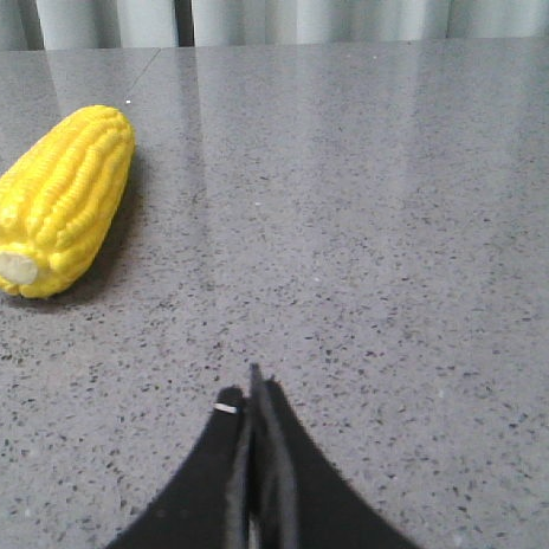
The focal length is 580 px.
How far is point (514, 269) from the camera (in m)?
0.255
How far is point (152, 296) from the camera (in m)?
0.249
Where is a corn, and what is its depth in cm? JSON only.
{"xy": [37, 230], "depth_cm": 22.6}
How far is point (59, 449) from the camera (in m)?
0.182
